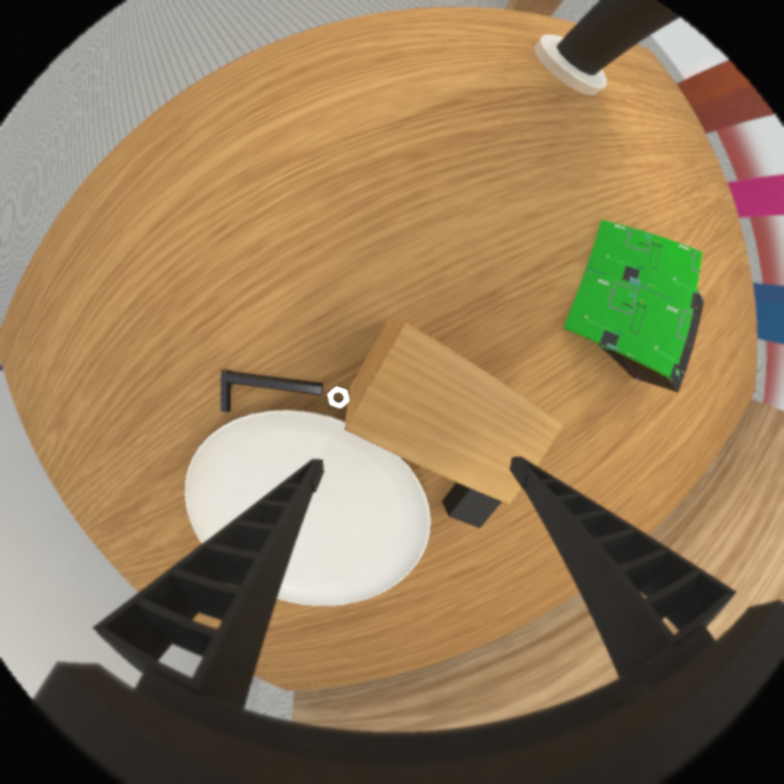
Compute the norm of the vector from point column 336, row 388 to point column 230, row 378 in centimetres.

Approximately 7.7 cm.

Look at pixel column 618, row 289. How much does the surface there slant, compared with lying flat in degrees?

Approximately 54°.

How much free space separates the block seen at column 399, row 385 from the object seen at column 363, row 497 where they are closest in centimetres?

Approximately 1.7 cm.

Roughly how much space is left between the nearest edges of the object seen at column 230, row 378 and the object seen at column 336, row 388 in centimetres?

Approximately 0.4 cm.

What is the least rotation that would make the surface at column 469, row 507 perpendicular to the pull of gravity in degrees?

Approximately 0°.

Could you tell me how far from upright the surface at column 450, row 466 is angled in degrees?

Approximately 90°.

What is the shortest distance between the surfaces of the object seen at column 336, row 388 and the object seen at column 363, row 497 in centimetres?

Approximately 0.9 cm.

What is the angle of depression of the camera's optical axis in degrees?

Approximately 75°.

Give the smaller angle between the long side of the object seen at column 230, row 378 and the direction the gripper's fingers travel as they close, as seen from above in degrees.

Approximately 9°.

